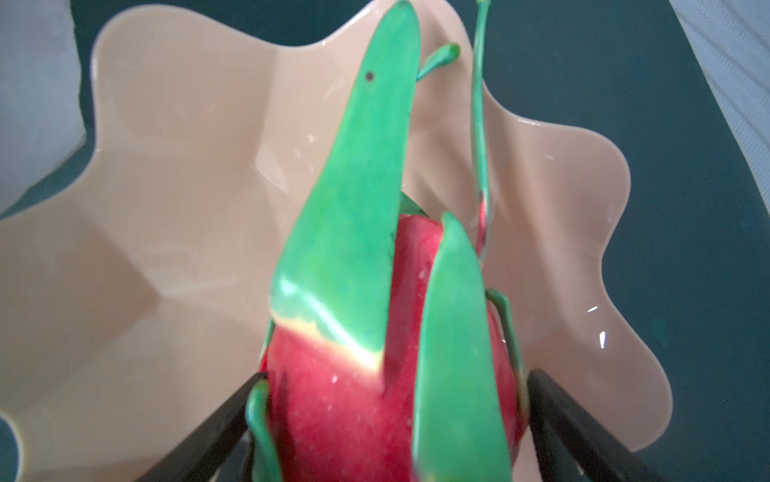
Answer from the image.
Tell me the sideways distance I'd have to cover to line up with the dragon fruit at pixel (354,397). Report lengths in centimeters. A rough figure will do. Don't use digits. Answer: left by one centimetre
